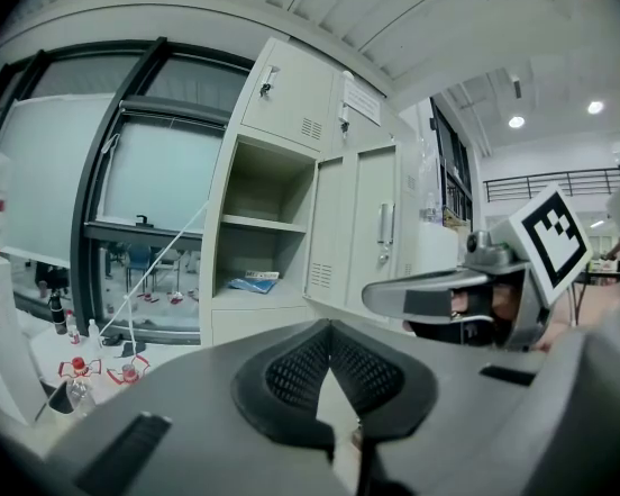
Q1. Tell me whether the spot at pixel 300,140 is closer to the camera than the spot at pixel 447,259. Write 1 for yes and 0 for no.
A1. 1

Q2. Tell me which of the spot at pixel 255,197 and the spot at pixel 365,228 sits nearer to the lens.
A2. the spot at pixel 365,228

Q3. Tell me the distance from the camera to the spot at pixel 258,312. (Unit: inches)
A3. 17.3 inches

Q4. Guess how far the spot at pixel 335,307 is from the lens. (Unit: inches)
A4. 16.4 inches

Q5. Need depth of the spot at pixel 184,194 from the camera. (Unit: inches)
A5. 37.0 inches

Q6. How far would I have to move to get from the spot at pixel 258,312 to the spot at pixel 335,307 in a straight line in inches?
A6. 7.9 inches

